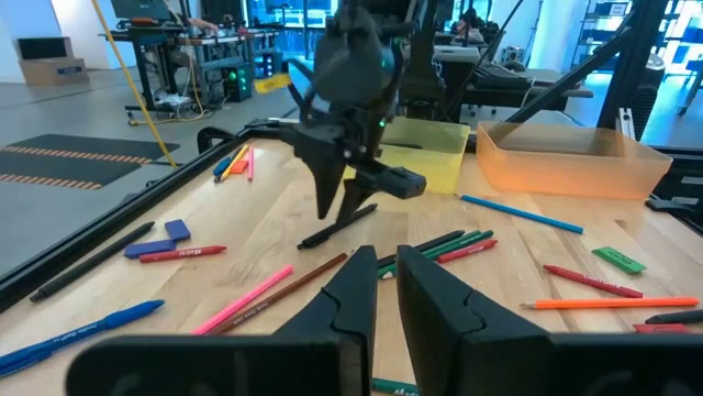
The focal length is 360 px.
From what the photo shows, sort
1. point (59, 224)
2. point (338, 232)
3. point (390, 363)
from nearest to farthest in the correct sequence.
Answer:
point (390, 363) < point (338, 232) < point (59, 224)

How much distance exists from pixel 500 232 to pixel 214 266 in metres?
0.34

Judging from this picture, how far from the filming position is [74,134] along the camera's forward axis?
3.59 metres

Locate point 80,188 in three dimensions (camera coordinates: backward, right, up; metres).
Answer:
(-2.492, -1.936, 0.096)

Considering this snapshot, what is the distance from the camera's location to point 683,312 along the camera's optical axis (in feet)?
1.05

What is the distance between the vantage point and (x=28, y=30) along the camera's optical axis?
472.0 cm

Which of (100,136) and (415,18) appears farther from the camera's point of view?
(100,136)

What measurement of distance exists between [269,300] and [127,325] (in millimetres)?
118

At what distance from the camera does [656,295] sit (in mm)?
348

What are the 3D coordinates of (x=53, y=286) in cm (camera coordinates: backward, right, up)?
(-33.2, -28.4, -7.9)

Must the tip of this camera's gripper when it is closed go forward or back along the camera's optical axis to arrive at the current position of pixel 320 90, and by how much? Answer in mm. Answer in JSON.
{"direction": "forward", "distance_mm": 197}

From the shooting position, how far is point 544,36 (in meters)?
4.44

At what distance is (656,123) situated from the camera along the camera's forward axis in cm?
413.7

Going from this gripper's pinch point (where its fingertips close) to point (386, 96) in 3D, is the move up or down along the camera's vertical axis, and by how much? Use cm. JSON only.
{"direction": "up", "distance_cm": 12.2}

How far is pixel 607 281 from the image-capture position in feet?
1.20

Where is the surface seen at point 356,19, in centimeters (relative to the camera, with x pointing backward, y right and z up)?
(-28.2, 0.2, 14.6)

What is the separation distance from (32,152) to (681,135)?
6.25 m

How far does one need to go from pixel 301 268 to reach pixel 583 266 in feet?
1.01

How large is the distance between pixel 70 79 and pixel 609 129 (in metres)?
6.71

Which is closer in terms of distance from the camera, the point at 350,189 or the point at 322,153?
the point at 322,153

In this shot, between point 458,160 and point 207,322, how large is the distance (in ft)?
1.29

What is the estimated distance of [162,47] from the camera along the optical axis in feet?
13.41

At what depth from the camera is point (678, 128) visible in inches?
154.35

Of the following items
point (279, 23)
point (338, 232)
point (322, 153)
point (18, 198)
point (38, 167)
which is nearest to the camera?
point (322, 153)

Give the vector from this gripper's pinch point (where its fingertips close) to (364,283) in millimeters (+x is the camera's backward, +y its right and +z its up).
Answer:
(31, -8, 1)

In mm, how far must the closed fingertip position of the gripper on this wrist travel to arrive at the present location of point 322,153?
242

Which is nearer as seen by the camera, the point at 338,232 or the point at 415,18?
the point at 415,18
